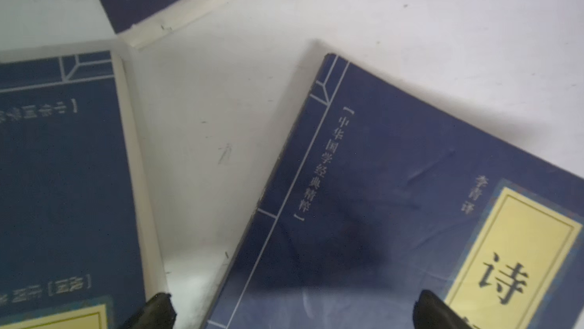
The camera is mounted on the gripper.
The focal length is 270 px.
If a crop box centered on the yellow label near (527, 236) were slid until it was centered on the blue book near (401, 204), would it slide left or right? Left
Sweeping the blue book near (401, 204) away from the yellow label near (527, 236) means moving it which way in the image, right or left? Left
